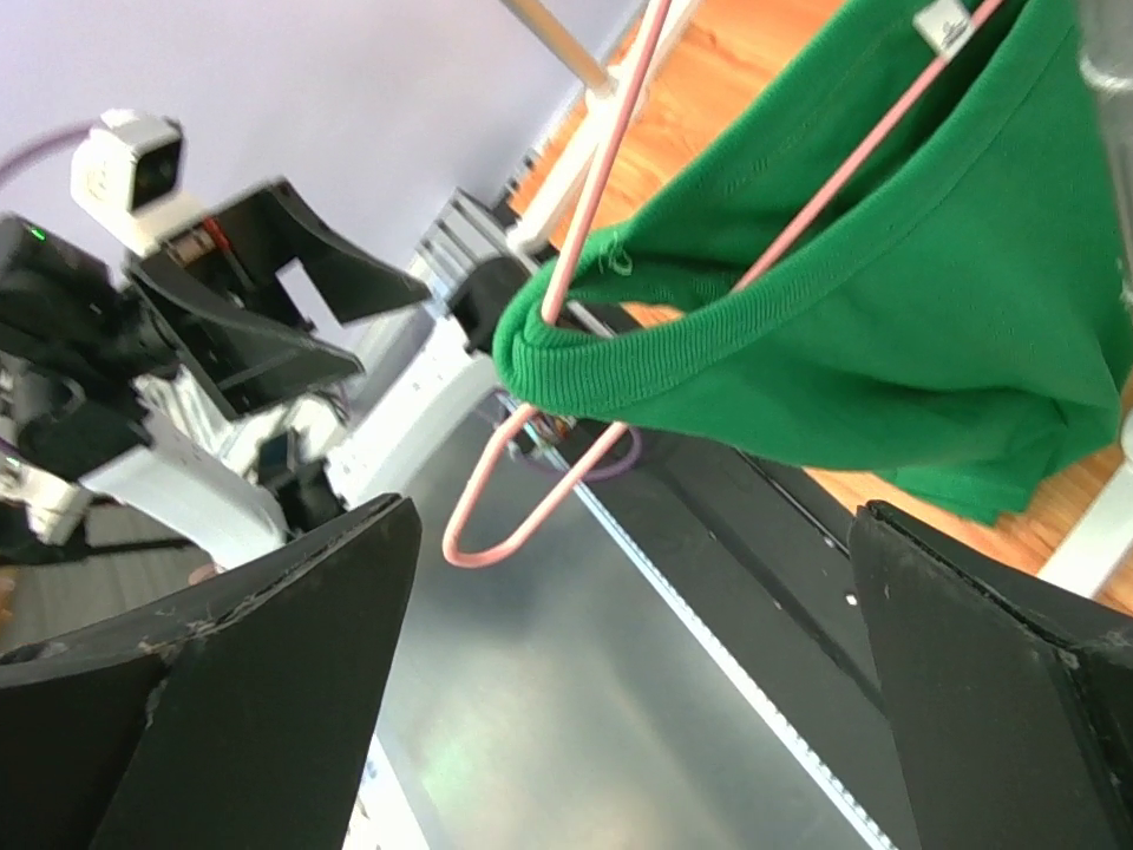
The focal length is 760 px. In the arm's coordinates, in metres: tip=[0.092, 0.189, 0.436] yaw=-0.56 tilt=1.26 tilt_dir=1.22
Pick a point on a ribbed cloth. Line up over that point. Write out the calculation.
Ribbed cloth: at (916, 358)
Spot straight below the gripper: (998, 619)
Error right in the picture ≈ 0.017 m (measured parallel to the ground, though from here the point appears left of the landing spot)
Error up in the picture ≈ 0.098 m
Picture right, in the arm's axes = (cos(yaw), sin(yaw)) = (cos(-0.56), sin(-0.56)) = (0.847, -0.531)
Picture up, in the arm's axes = (-sin(yaw), cos(yaw)) = (0.531, 0.847)
Move = error right · picture right + error up · picture up = 0.017 · (0.847, -0.531) + 0.098 · (0.531, 0.847) = (0.066, 0.074) m
New position = tip + move = (0.092, 0.189) + (0.066, 0.074) = (0.158, 0.263) m
Distance to move = √(0.066² + 0.074²) = 0.099 m
Lined up before moving (within 0.02 m)? 0.099 ≥ 0.02, so no
